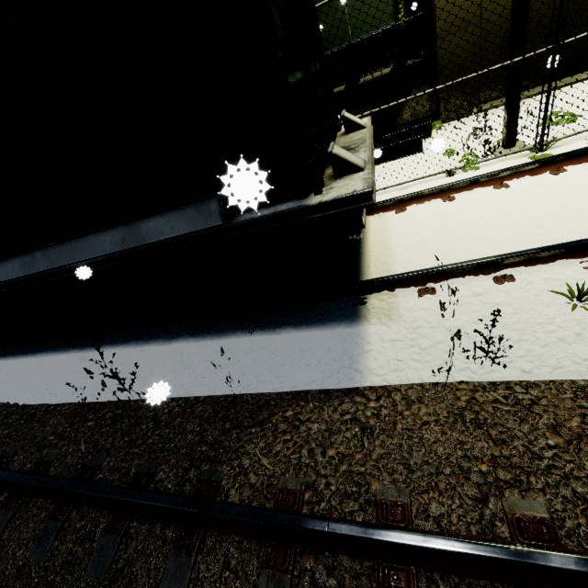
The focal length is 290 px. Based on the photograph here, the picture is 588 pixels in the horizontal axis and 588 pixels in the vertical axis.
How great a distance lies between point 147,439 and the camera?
3006 millimetres

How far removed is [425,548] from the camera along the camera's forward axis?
1544 mm

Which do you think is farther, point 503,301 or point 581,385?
point 503,301

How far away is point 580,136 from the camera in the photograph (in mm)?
5117

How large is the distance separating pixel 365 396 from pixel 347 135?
3.28 meters

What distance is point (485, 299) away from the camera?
2.88m

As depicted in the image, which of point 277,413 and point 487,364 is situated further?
point 277,413

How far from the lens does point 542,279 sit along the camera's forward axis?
2.80 meters

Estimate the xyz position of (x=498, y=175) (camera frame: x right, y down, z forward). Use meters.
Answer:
(3.06, -1.77, 4.40)

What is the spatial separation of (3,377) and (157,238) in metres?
4.64

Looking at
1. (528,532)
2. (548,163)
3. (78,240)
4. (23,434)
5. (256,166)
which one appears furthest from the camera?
(548,163)

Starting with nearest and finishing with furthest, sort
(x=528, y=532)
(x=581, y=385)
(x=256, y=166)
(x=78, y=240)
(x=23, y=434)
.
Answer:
(x=256, y=166), (x=528, y=532), (x=581, y=385), (x=78, y=240), (x=23, y=434)

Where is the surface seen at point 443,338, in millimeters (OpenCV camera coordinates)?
(1395, 416, 2746)

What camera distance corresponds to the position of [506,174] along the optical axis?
4371mm

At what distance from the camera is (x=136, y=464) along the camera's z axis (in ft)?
9.12

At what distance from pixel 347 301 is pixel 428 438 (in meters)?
1.67

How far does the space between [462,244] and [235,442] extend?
3390mm

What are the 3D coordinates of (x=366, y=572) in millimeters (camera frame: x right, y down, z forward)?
(418, 1615, 1703)

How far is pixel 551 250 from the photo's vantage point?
2852 millimetres

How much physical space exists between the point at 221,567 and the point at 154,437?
1445mm

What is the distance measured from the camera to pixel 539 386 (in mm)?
2262

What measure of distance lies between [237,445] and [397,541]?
58.2 inches

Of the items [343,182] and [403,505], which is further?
[343,182]
